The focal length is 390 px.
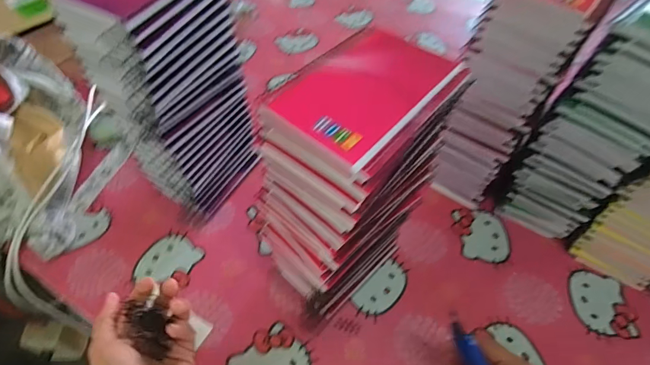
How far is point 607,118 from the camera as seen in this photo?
0.383m

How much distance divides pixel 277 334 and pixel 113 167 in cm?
34.8

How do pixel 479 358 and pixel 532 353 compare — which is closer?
pixel 479 358

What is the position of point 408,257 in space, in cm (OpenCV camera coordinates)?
(10.9, 9.7, 50.2)

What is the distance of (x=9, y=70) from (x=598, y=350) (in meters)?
0.813

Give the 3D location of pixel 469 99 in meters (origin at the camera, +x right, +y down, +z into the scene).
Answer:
(0.168, -0.096, 0.452)

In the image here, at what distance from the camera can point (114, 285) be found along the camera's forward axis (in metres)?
0.472

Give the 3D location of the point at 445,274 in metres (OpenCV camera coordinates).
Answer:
(0.153, 0.116, 0.492)

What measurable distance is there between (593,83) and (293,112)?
312mm

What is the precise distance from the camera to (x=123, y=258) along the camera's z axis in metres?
0.490

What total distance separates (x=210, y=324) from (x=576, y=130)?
45.4 cm

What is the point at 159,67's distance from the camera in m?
0.349

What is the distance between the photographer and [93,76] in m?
0.380

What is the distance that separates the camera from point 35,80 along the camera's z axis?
543 millimetres

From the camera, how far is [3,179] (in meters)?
0.470

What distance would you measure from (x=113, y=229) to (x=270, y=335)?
0.257m

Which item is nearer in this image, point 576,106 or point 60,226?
point 576,106

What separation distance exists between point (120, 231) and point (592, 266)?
62.0cm

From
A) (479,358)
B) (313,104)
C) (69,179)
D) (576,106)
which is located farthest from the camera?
(69,179)

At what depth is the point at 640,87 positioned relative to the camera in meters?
0.353

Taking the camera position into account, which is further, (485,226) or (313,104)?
(485,226)

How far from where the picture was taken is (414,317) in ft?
1.502

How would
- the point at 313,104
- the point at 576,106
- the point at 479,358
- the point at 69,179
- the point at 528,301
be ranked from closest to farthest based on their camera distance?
the point at 313,104, the point at 479,358, the point at 576,106, the point at 528,301, the point at 69,179
